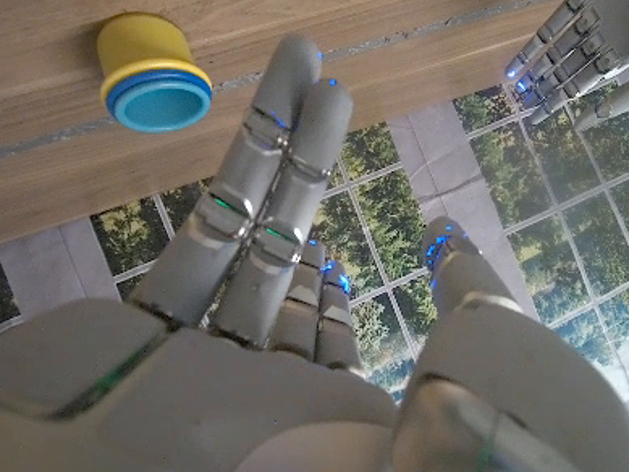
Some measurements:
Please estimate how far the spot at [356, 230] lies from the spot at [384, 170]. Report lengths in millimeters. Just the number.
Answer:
122
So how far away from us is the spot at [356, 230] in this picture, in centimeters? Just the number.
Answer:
68.6
